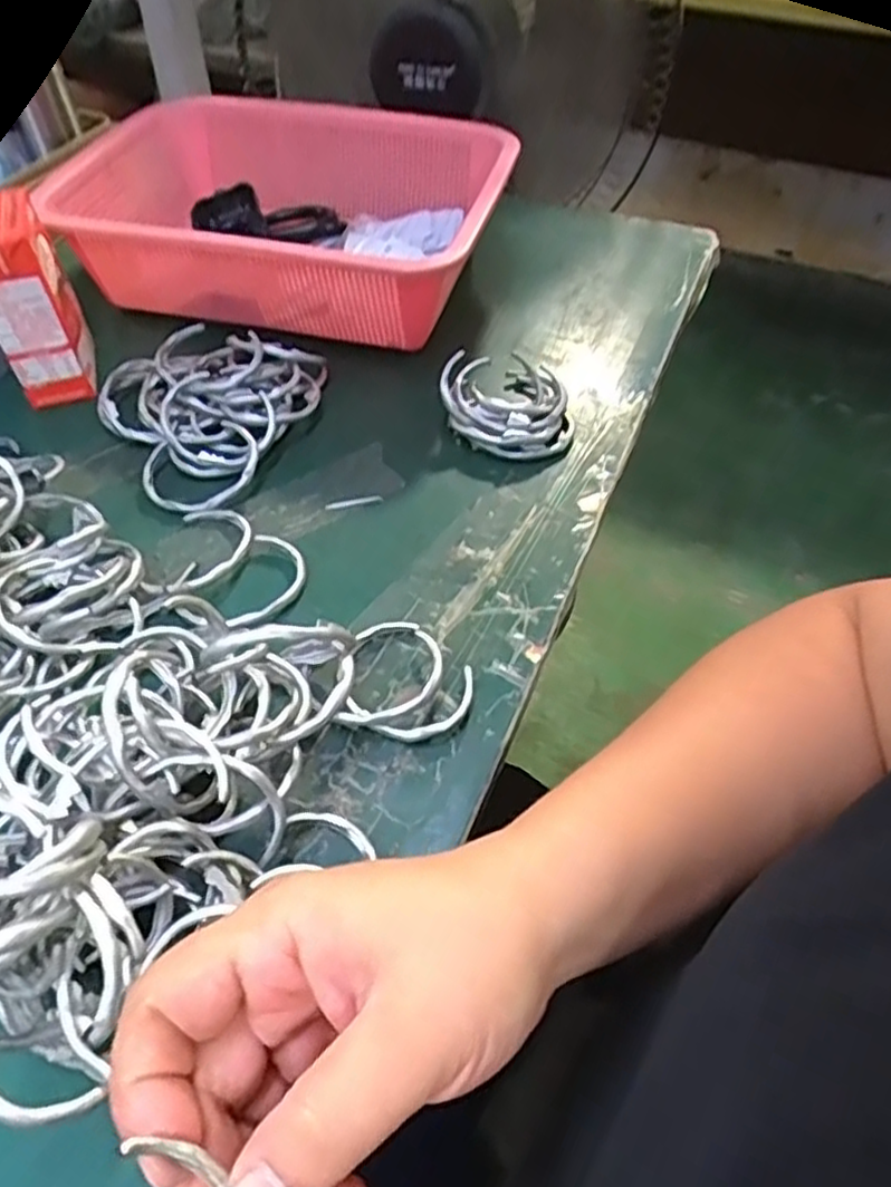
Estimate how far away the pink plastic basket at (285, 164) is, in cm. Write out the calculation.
Opposite edges: (35, 190), (476, 243)
Real size ≈ 32.1 cm
Apparent size = √((476 − 35)² + (243 − 190)²) = 444 px
Focal length ≈ 770 px
Depth = focal length × real size / apparent size = 770 × 32.1 / 444 = 55.7 cm
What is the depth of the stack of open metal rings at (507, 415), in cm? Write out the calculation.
Opposite edges: (439, 398), (567, 398)
Real size ≈ 7.9 cm
Apparent size = 567 − 439 = 128 px
Depth = focal length × real size / apparent size = 770 × 7.9 / 128 = 47.5 cm
